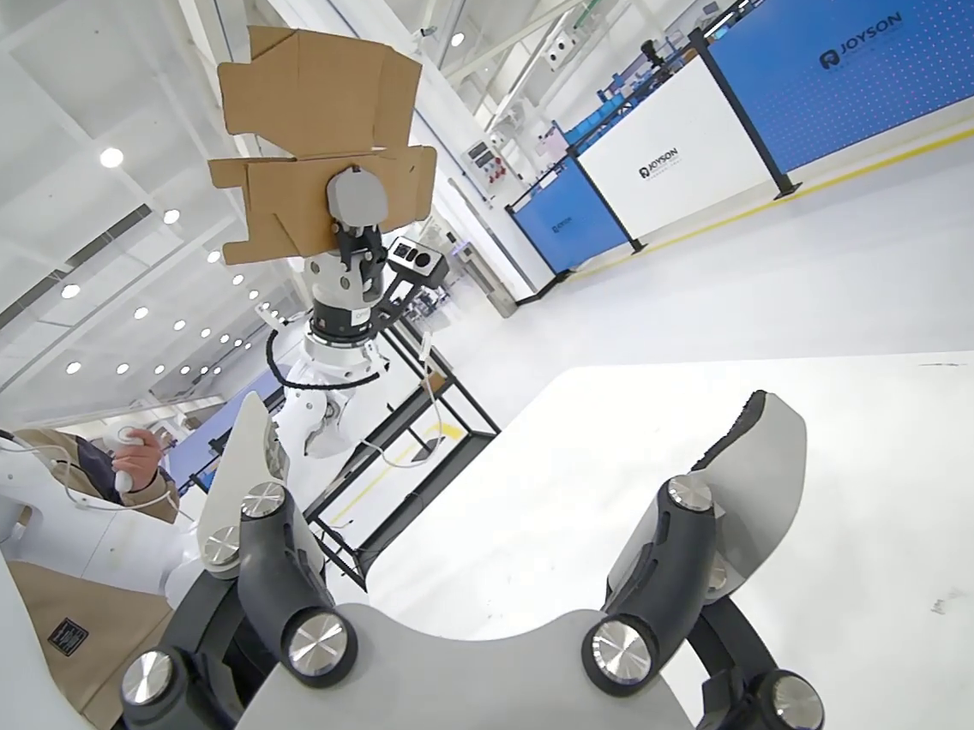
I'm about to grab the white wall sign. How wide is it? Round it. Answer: Approximately 3 feet
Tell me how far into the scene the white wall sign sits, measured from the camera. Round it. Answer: Approximately 9 feet
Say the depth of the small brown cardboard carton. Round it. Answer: Approximately 1 foot
